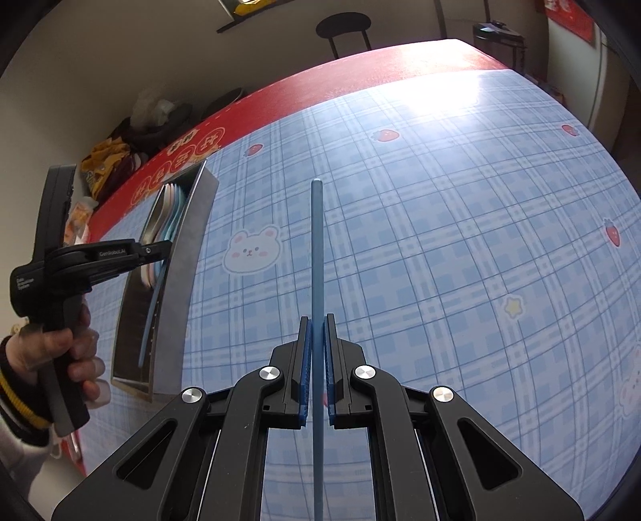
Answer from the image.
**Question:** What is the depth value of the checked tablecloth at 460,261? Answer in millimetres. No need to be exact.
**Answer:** Roughly 157 mm

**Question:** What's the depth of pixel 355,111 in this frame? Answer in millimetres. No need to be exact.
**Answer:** Roughly 275 mm

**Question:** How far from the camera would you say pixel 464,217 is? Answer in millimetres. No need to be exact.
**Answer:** Roughly 168 mm

